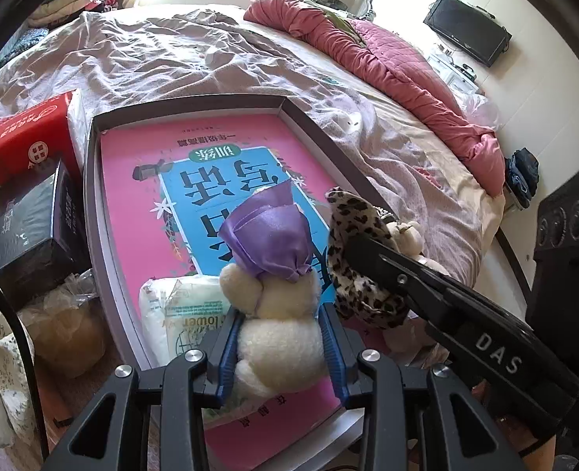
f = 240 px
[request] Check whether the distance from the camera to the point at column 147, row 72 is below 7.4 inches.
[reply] no
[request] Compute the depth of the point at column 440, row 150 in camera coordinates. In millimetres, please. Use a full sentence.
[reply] The range from the camera to the point at column 440, row 150 is 507 millimetres.
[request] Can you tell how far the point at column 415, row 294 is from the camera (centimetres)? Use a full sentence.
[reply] Relative to the camera, the point at column 415, row 294 sits at a depth of 9.5 centimetres.
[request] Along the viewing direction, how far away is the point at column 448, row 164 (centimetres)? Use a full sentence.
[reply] The z-distance from the camera to the point at column 448, row 164 is 47.7 centimetres.
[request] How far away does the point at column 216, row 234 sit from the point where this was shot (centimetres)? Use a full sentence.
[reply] The depth of the point at column 216, row 234 is 16.5 centimetres.
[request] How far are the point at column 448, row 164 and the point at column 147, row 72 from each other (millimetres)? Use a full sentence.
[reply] A straight line from the point at column 448, row 164 to the point at column 147, row 72 would be 646 millimetres long.
